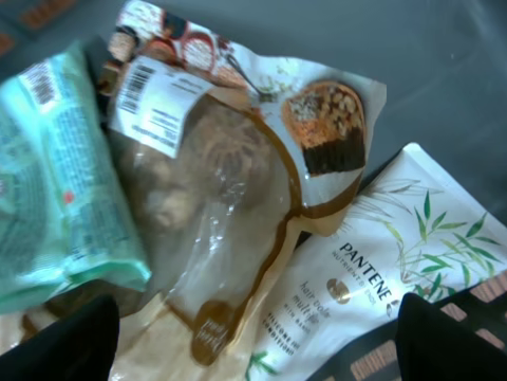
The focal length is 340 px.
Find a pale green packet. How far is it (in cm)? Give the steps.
Location: (59, 241)
Edges: (7, 81), (53, 295)
Size in the image = √((53 - 7)² + (295 - 81)²) = 219 px
Real size ≈ 10.3 cm
Distance from the camera = focal length · real size / size in the image = 340 · 10.3 / 219 = 16.0 cm
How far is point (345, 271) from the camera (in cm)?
15.4
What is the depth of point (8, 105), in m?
0.163
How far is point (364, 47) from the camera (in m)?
0.182
